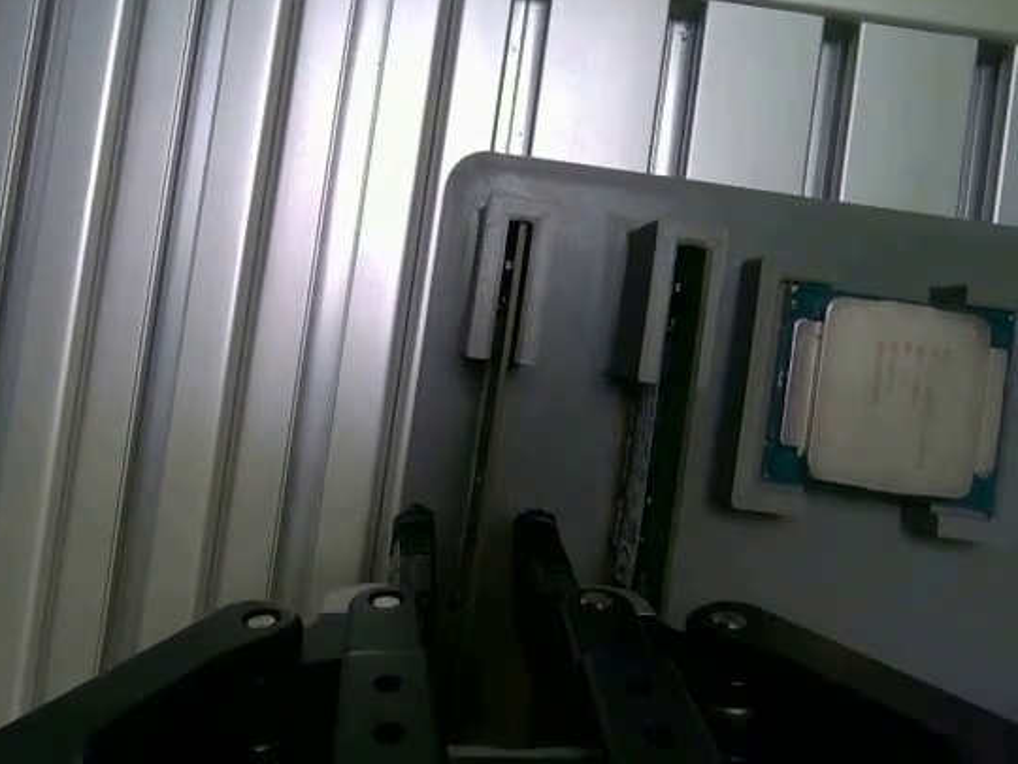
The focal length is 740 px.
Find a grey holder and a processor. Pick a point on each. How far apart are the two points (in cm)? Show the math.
Grey holder: at (566, 423), depth ≈ 17.7 cm
Processor: at (890, 395), depth ≈ 16.3 cm
Offset across the image ≈ 7.0 cm
Depth offset = 17.7 − 16.3 = 1.4 cm
Straight-line distance = √(offset across the image² + depth offset²) = √(7.0² + 1.4²) = 7.1 cm
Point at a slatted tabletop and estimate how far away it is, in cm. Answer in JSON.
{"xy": [151, 331], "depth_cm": 18.5}
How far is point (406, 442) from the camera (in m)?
0.185
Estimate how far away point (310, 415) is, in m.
0.186
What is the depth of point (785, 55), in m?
0.186
